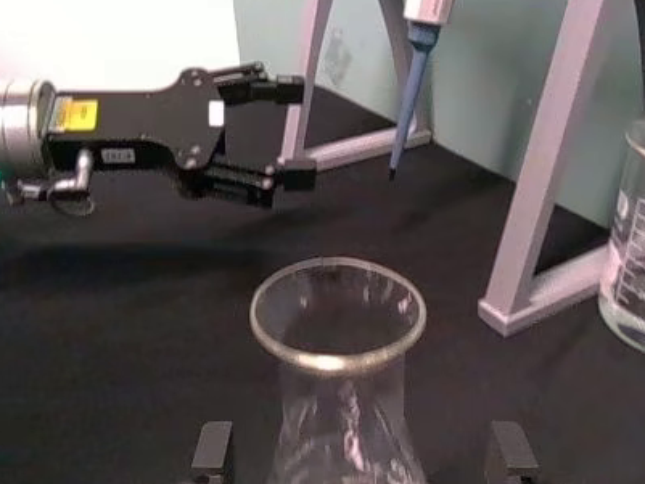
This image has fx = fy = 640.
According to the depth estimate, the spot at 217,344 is 384 mm from the camera.
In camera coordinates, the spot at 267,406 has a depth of 338 mm.
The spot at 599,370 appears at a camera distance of 351 mm.
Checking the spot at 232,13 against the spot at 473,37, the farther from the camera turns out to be the spot at 232,13.
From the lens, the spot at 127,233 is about 512 mm away.
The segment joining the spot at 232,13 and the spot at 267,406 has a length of 865 mm.
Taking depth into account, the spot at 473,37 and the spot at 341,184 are 178 mm apart.
